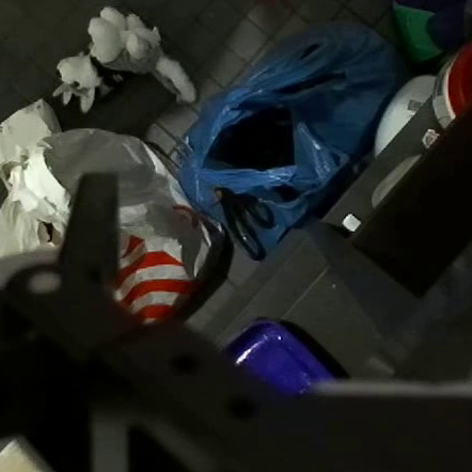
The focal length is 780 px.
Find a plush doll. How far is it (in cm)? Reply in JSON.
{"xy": [126, 41], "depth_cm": 110.9}
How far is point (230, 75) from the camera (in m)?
1.165
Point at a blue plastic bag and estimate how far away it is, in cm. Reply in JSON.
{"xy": [282, 131], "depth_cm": 98.9}
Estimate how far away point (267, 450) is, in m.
0.076
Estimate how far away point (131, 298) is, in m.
0.993
